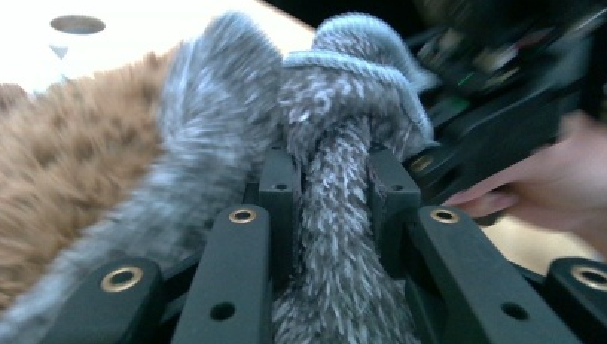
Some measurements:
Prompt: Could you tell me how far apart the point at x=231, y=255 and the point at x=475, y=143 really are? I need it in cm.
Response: 10.6 centimetres.

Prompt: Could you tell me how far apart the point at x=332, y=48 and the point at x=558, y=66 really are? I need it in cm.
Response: 9.1 centimetres.

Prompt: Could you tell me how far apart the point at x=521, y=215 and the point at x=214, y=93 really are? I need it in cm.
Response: 18.1 centimetres.

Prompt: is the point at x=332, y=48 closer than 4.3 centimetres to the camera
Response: No.

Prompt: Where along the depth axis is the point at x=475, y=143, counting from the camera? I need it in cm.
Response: 12.5 centimetres.

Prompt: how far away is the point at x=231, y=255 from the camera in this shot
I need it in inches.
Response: 2.4 inches.

